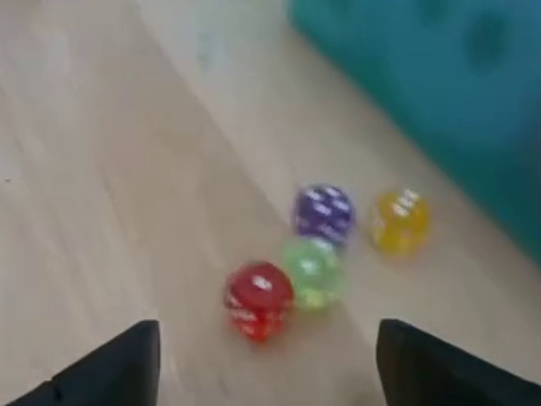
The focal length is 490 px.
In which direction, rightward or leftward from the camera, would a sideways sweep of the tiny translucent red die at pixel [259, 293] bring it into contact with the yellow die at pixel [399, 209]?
rightward
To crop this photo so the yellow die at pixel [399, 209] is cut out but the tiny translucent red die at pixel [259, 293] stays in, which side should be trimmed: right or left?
right
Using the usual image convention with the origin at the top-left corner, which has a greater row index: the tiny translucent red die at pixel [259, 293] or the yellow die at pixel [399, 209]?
the tiny translucent red die
